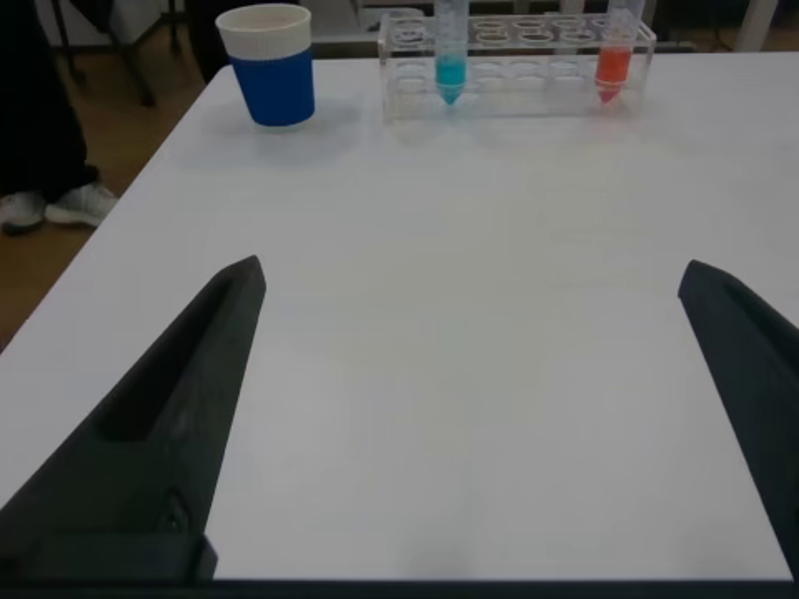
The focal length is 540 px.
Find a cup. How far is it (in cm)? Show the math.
Location: (263, 30)
Endpoints: (233, 66), (310, 63)
Span in pixels = sqrt((310 - 233)**2 + (66 - 63)**2) = 77 px
True span ~ 6.3 cm
Depth = focal length * true span / span in pixels = 540 * 6.3 / 77 = 44.2 cm
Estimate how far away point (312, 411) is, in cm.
26.9
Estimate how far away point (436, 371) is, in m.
0.29
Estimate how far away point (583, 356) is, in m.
0.29
